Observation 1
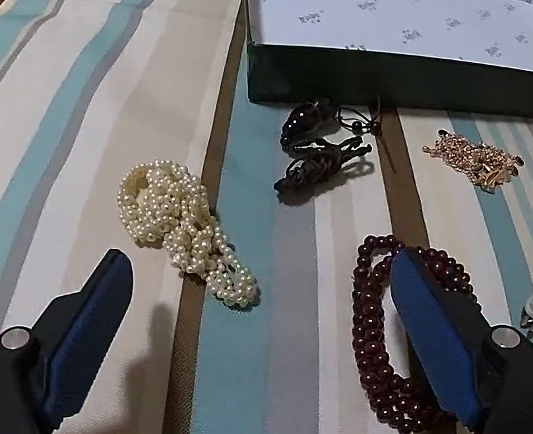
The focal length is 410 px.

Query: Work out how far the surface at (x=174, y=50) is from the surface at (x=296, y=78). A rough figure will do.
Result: 0.09 meters.
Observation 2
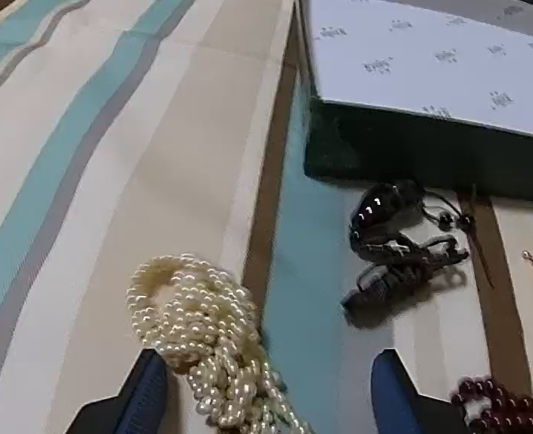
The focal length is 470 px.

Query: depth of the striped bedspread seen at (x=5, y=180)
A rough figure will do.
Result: 0.16 meters.
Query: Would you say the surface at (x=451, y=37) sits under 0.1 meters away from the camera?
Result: No.
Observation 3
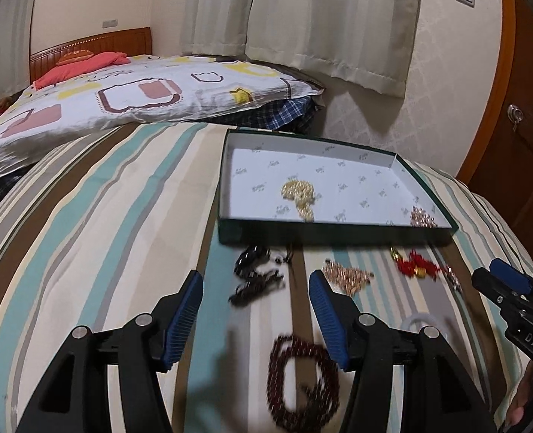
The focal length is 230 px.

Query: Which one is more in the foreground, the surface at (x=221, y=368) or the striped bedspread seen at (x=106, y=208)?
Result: The surface at (x=221, y=368).
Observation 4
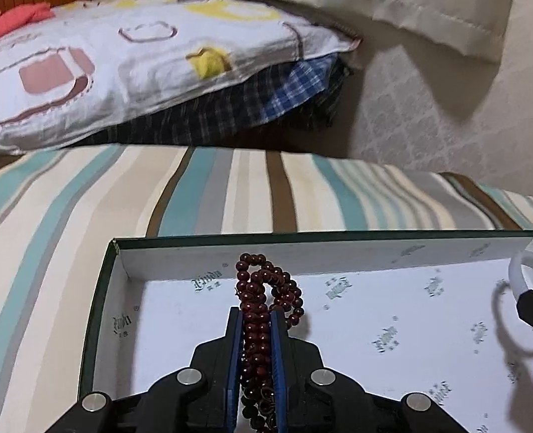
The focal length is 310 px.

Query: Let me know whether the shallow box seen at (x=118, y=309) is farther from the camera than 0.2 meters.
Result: No.
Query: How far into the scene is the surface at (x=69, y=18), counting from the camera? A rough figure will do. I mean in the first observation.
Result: 0.24 meters.
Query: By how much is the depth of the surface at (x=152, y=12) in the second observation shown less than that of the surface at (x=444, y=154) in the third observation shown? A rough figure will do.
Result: 0.43 meters.
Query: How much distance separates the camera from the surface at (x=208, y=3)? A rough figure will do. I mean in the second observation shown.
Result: 0.29 meters.
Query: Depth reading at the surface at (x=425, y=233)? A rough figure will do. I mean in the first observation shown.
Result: 0.17 meters.
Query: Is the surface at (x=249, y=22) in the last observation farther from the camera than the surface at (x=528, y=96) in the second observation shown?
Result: Yes.
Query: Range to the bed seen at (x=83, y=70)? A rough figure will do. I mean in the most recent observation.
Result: 0.40 meters.
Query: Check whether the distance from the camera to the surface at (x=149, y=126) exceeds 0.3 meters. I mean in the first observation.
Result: No.
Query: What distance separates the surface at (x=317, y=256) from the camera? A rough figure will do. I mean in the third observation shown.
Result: 0.22 meters.
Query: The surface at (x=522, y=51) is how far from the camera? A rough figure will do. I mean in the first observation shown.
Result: 0.27 meters.
